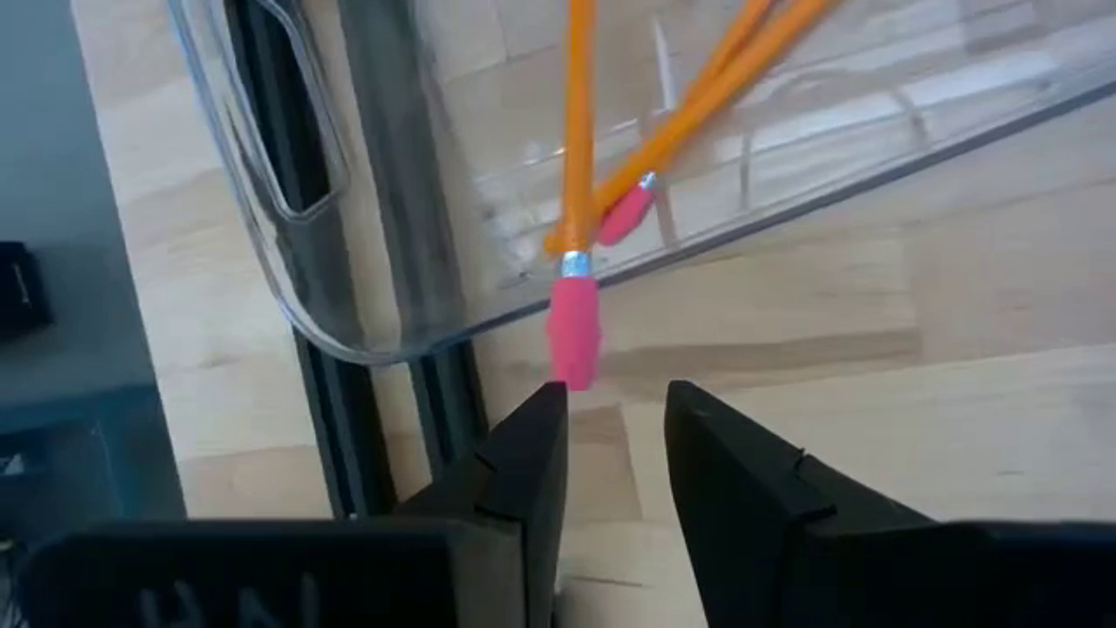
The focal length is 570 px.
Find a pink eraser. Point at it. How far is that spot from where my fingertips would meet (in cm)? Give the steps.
Where the fingertips would meet: pixel (615, 418), depth ≈ 11.0 cm
Pink eraser: pixel (621, 220), depth ≈ 21.2 cm
Forward = object depth - fingertip depth = 21.2 - 11.0 = 10.2 cm
Right of the fingertips ≈ 1.2 cm
Down from the fingertips ≈ -5.6 cm
Distance = sqrt(forward^2 + right^2 + down^2) = sqrt(10.2^2 + 1.2^2 + (-5.6)^2) = 11.7 cm
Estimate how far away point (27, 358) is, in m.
1.65
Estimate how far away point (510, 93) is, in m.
0.23
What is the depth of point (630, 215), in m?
0.21
